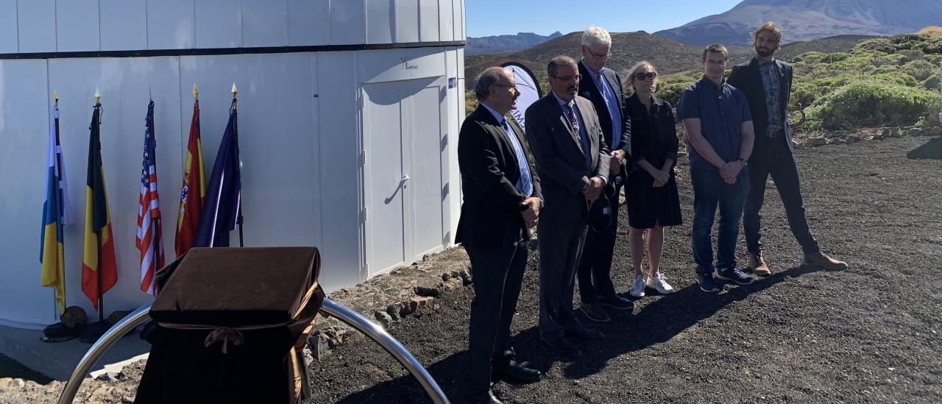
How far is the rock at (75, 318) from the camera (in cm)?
718.8
